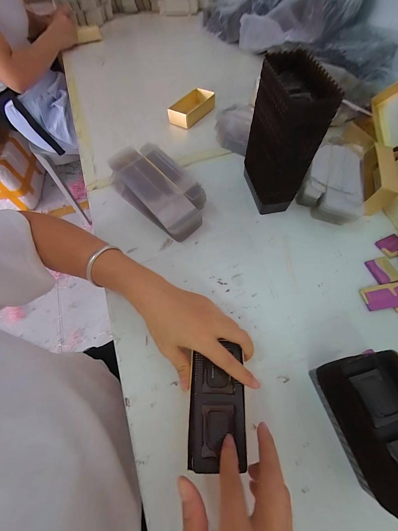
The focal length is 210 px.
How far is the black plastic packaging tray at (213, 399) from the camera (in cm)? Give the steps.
Edges: (239, 346), (239, 472)
True size ~ 12.7 cm
Size in pixels = 472 - 346 = 126 px
Depth = focal length * true size / size in pixels = 210 * 12.7 / 126 = 21.2 cm
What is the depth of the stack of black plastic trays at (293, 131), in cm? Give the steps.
Edges: (301, 48), (269, 214)
True size ~ 25.1 cm
Size in pixels = sqrt((301 - 269)**2 + (214 - 48)**2) = 169 px
Depth = focal length * true size / size in pixels = 210 * 25.1 / 169 = 31.2 cm
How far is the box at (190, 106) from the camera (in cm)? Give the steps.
Edges: (171, 124), (213, 92)
True size ~ 12.7 cm
Size in pixels = sqrt((213 - 171)**2 + (124 - 92)**2) = 53 px
Depth = focal length * true size / size in pixels = 210 * 12.7 / 53 = 50.3 cm
